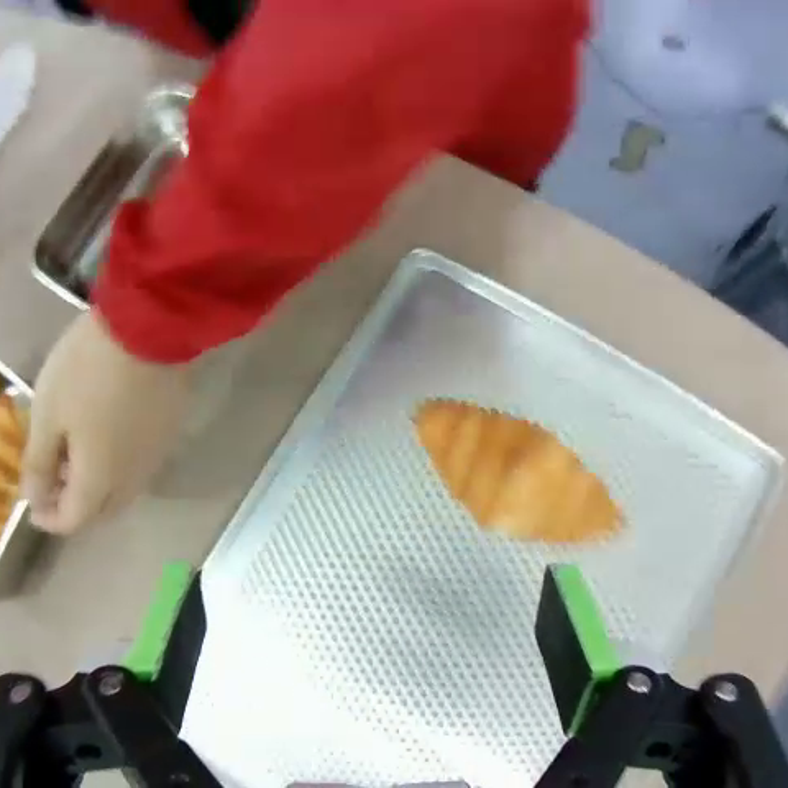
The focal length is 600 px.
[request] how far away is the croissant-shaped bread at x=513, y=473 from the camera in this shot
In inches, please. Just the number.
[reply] 13.1
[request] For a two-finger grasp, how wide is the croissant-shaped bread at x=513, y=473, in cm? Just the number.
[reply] 6.7
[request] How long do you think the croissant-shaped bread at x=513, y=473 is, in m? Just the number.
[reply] 0.136
